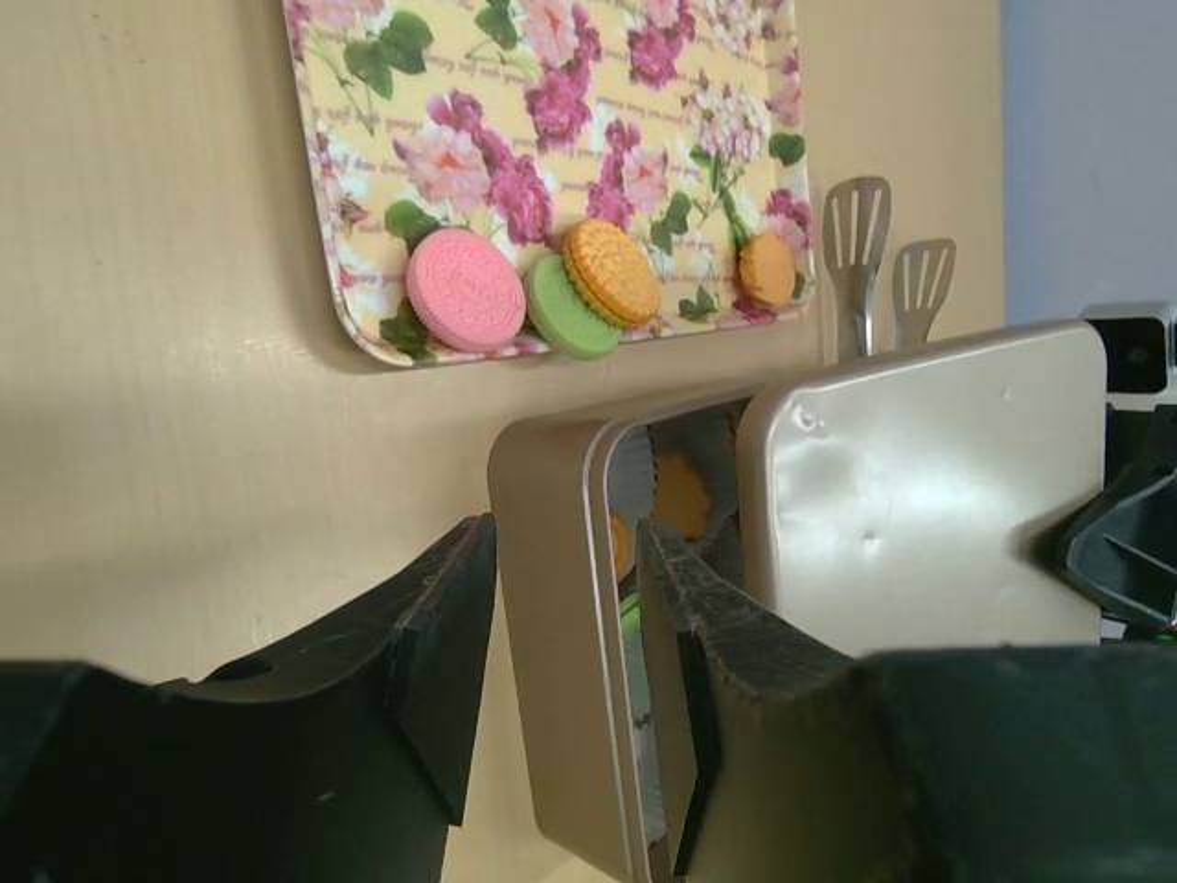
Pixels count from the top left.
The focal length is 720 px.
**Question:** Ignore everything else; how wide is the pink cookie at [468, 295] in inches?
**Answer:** 1.7

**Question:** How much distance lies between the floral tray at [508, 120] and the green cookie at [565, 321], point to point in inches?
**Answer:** 3.1

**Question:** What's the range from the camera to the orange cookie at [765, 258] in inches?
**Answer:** 14.9

